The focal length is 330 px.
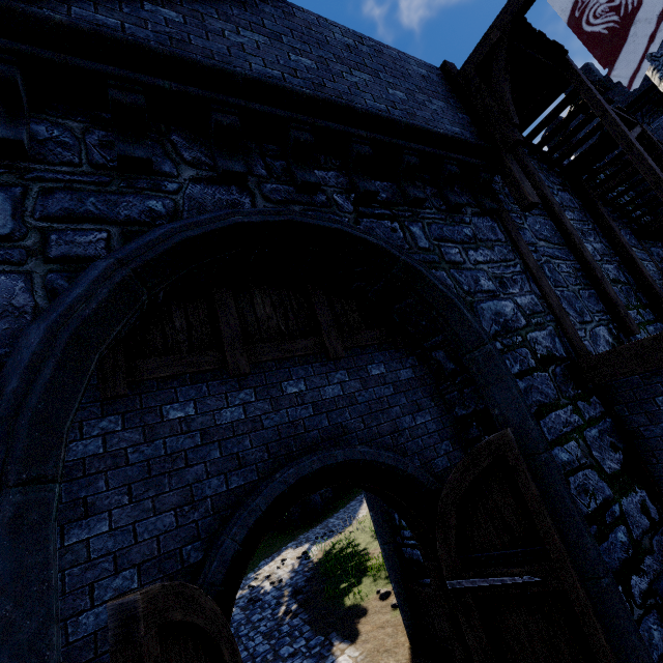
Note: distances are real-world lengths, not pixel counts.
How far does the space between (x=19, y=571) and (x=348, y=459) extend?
2.84 m

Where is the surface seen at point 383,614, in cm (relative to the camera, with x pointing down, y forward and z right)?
(668, 782, 123)

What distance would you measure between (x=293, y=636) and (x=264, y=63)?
11726 millimetres

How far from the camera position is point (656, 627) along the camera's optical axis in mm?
3973

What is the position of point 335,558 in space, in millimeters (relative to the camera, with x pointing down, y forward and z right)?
(8708, 12695, 139)

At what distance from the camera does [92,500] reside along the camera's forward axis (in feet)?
9.79

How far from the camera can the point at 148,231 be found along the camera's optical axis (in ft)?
10.7

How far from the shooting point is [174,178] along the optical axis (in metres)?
3.66

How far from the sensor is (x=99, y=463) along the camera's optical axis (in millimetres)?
3115

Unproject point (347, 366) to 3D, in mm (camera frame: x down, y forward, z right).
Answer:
(501, 4789, 232)

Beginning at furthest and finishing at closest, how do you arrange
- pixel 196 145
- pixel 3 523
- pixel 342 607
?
pixel 342 607 → pixel 196 145 → pixel 3 523

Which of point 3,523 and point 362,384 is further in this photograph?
point 362,384

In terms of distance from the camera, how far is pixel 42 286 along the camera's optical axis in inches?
105

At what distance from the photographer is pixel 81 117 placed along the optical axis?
3471 millimetres

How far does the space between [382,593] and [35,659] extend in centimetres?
897

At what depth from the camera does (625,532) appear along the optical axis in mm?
4430

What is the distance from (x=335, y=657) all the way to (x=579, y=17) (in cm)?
1228

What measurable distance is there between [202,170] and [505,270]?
5125 mm

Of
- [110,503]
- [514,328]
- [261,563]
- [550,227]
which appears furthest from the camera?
[261,563]

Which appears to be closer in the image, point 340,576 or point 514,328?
point 514,328

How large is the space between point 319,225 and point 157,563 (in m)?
3.80

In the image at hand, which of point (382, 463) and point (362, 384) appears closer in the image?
point (382, 463)

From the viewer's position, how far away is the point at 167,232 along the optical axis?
121 inches
